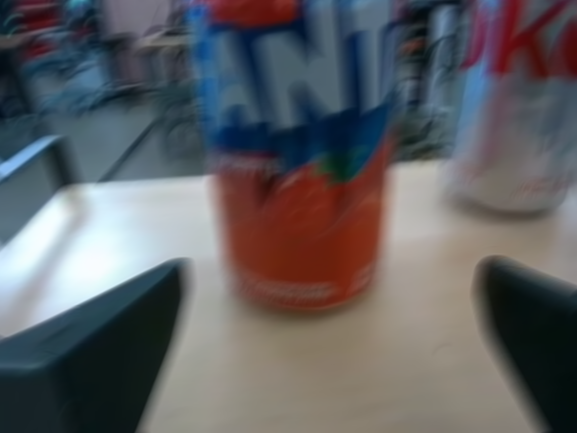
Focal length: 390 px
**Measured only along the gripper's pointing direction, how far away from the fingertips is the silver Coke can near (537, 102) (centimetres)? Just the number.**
7.8

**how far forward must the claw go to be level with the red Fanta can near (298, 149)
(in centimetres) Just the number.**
1.7

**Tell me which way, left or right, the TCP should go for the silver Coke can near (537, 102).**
right

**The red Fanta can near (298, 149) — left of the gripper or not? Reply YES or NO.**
YES

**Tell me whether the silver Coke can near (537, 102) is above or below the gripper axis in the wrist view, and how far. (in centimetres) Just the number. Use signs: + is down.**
-4.3

